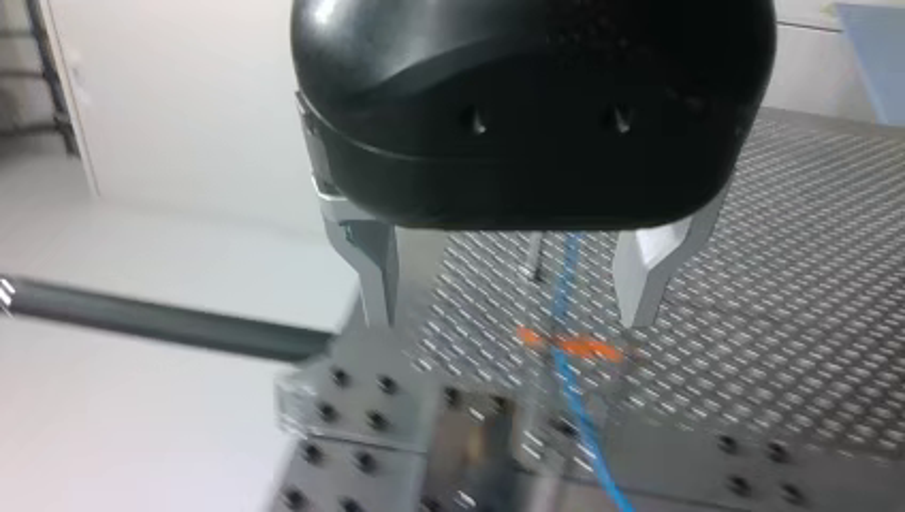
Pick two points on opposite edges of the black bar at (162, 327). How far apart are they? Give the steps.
Real span ~ 2.7 cm
Endpoints: (160, 340), (166, 305)
Apparent span = sqrt((166 - 160)**2 + (340 - 305)**2) = 36 px
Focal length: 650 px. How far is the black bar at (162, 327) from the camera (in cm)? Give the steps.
Distance = focal length * real span / apparent span = 650 * 2.7 / 36 = 48.8 cm
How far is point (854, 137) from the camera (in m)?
0.870
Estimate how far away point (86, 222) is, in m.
1.690
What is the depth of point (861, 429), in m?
0.422
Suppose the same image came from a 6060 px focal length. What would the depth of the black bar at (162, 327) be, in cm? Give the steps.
Distance = focal length * real span / apparent span = 6060 * 2.7 / 36 = 454.5 cm
